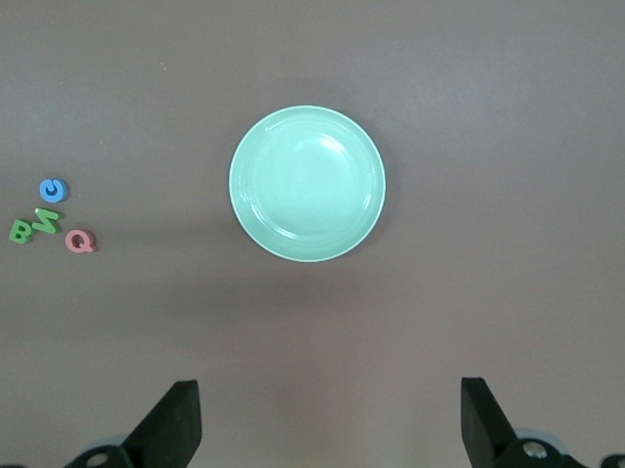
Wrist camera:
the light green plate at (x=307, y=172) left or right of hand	Left
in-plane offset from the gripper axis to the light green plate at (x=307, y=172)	Left 2.1 in, then up 3.1 in
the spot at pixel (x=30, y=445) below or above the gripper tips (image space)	Below
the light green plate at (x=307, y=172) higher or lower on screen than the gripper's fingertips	Higher
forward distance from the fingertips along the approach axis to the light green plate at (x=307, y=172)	16.8 in
